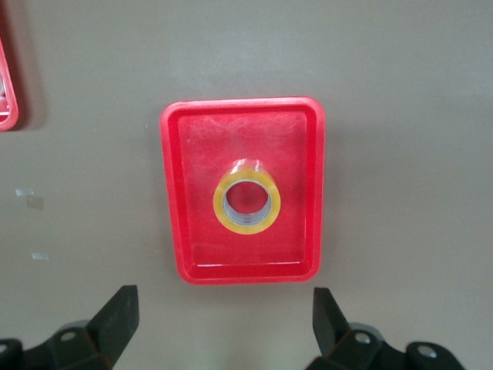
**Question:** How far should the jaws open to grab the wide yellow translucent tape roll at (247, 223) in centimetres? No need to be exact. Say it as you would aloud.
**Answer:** eleven centimetres

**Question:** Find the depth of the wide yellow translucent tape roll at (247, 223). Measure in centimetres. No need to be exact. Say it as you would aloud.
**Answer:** fifty-two centimetres

